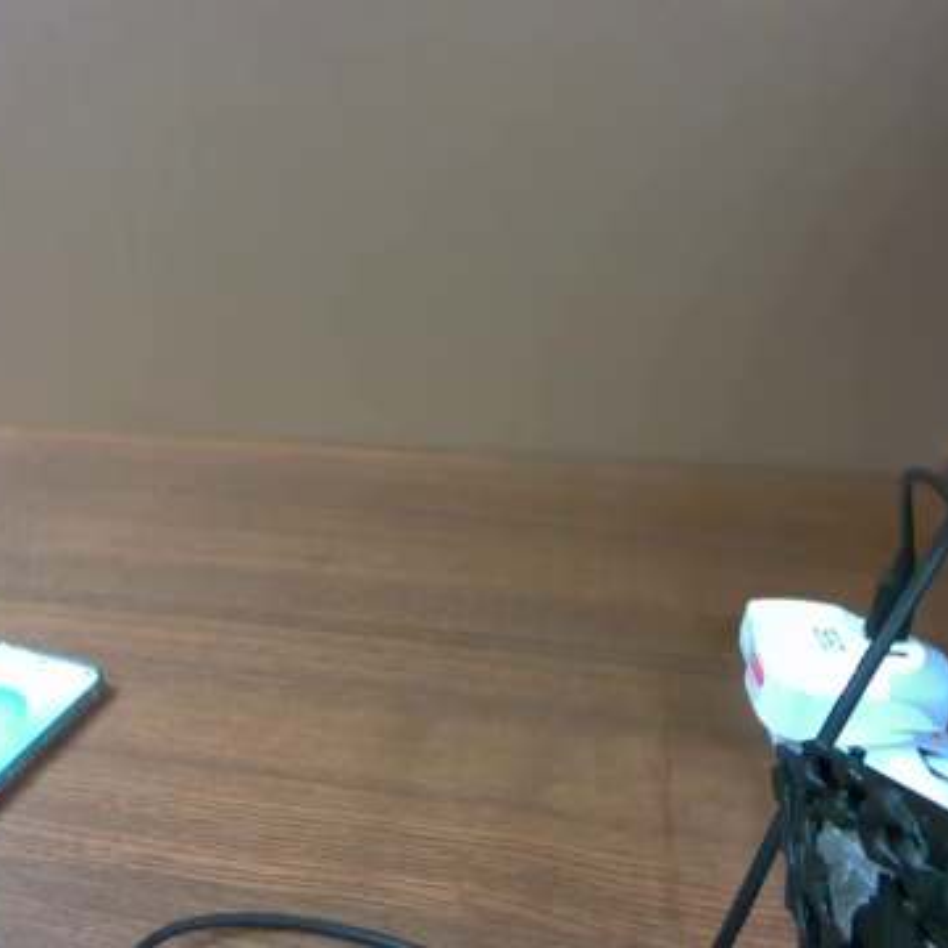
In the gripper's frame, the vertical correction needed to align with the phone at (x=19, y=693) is 17.6 cm down.
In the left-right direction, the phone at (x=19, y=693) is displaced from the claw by 16.0 cm left.
